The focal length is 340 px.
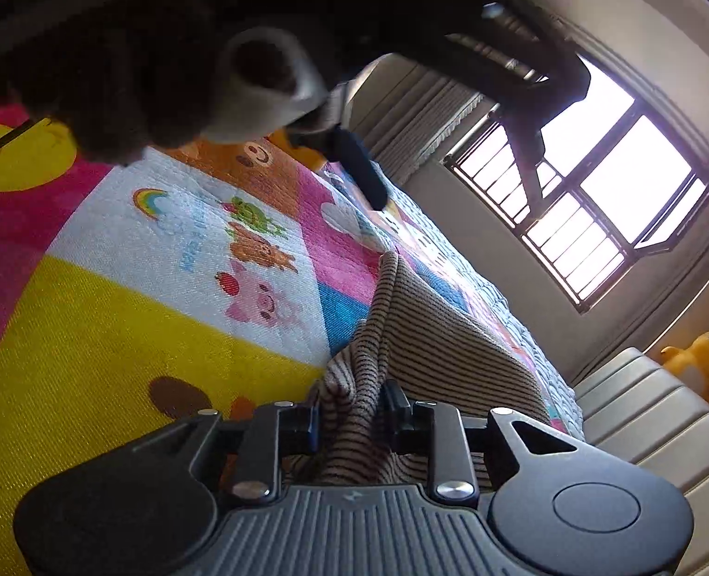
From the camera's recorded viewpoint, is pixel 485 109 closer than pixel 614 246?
No

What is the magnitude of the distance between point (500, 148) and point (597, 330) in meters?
1.378

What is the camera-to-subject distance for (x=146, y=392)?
122 millimetres

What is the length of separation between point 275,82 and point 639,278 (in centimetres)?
236.2

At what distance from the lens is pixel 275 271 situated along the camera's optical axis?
0.266 m

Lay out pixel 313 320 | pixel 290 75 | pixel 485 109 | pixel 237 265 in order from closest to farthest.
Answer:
pixel 290 75
pixel 237 265
pixel 313 320
pixel 485 109

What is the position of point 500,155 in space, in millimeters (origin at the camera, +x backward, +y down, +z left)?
(-2143, -932, -1011)

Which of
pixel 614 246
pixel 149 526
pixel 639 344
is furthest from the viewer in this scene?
pixel 614 246

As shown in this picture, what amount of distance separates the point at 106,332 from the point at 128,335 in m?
0.011

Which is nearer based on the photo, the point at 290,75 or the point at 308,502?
the point at 308,502

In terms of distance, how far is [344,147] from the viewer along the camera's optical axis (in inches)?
7.43

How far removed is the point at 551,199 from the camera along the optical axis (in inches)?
77.69

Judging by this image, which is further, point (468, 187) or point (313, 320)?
point (468, 187)

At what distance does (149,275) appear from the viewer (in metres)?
0.167

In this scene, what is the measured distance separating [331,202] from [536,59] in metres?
0.378

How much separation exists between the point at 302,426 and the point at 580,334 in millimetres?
2269

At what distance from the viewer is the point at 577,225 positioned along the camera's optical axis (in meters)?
1.915

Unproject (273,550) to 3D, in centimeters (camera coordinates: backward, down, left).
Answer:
(-3.9, 3.8, 1.2)

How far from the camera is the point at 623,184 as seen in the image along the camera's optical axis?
175.3 cm

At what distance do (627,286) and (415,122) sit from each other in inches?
69.77

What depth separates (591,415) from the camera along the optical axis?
33.43 inches

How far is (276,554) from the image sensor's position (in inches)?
1.50

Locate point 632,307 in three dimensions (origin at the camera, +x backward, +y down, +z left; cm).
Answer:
(-162.9, 9.6, -171.2)
